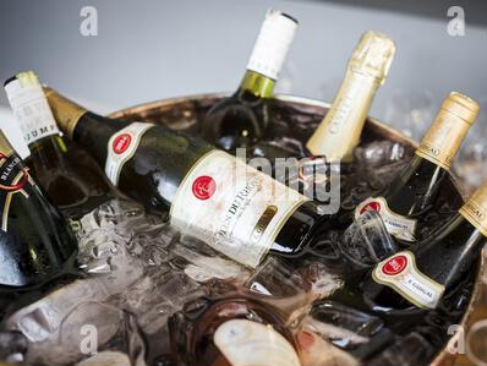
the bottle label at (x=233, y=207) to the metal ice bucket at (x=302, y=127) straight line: 20.7 cm.
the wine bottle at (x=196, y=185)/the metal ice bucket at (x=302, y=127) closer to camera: The wine bottle.
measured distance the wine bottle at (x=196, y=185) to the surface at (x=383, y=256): 18.9 cm.
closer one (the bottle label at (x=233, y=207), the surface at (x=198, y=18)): The bottle label at (x=233, y=207).
